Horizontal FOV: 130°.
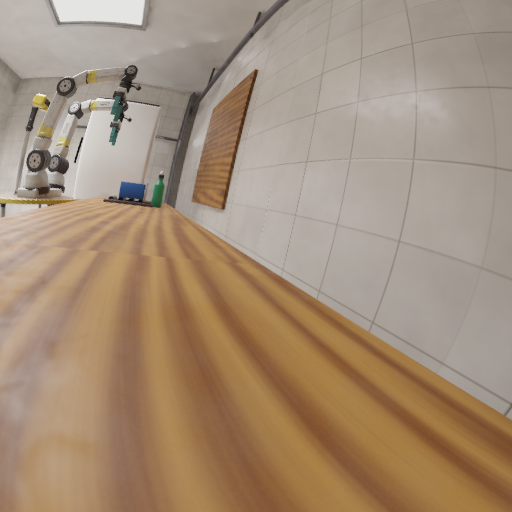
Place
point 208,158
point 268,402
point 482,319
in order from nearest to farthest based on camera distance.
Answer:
point 268,402
point 482,319
point 208,158

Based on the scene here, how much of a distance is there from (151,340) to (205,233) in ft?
1.65

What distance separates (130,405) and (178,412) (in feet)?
0.07

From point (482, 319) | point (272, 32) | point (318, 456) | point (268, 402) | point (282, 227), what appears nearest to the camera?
point (318, 456)

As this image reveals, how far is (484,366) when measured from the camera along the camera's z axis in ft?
0.73

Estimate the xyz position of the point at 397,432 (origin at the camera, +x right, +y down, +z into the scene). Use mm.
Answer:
(75, 94, 76)

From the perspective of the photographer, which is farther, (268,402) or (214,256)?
(214,256)

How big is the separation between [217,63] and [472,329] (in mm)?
3080

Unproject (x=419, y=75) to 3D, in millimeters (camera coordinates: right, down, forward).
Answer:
(422, -466, 333)

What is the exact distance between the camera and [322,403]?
0.10 m

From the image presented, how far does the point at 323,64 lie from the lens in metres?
0.65

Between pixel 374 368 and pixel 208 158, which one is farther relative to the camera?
pixel 208 158

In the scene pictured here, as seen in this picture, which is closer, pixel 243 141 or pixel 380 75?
pixel 380 75

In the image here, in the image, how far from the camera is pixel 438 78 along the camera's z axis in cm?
29.0

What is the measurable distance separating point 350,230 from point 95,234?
0.59 metres

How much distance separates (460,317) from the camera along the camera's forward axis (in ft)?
0.95

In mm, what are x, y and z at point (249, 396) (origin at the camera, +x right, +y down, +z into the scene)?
(-3, 72, 100)

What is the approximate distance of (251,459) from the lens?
0.06m

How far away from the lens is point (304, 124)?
749mm

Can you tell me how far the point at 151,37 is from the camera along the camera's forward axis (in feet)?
4.51

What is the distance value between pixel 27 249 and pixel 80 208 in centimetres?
57.1

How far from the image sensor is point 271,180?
0.93 m

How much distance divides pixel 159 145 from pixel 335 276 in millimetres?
3364
